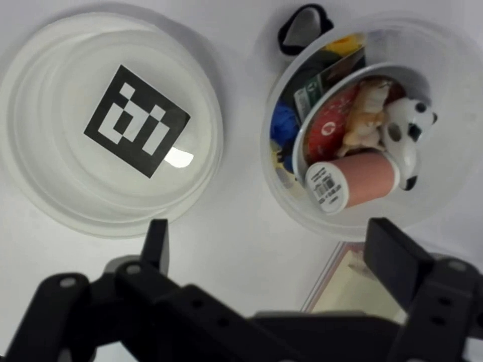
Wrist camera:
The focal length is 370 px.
Input: If the white round lid were dragged vertically to the bottom of the photo, would the bottom-left quarter contain it?
Output: yes
Input: If every pixel's x were replaced by width minus x, which side would the white round lid land on, right or left?
Output: right
